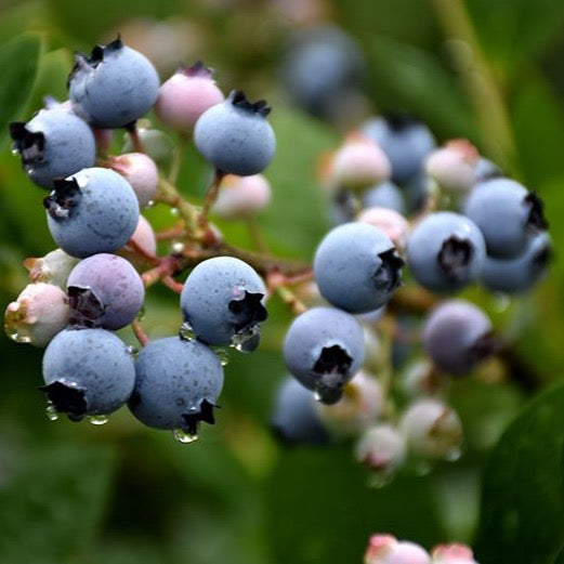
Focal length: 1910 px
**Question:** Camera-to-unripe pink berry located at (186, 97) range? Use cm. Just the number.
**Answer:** 29.2

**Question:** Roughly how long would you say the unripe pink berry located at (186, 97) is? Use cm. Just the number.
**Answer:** 1.1

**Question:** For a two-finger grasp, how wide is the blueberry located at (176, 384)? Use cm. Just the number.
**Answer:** 1.3

